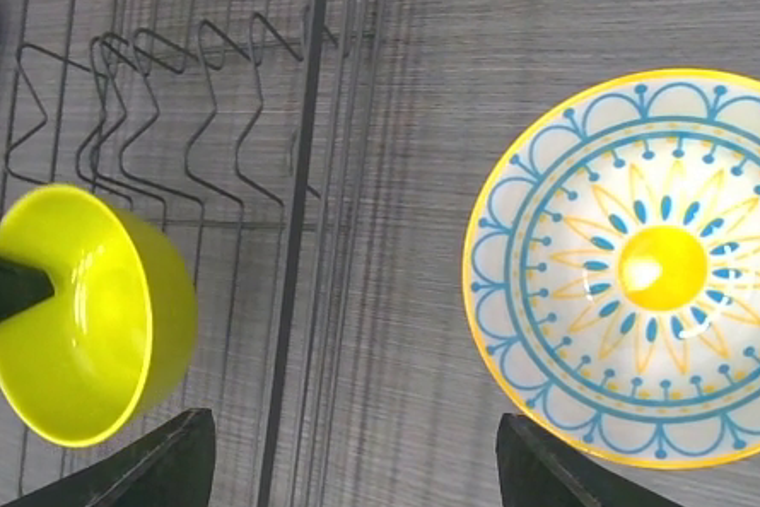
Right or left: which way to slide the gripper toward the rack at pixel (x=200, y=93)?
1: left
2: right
1: left
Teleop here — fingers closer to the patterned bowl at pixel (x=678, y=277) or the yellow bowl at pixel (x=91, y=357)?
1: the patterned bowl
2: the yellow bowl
1: the patterned bowl
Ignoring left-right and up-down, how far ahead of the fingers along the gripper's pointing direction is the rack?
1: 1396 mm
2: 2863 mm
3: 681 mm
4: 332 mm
4: 332 mm
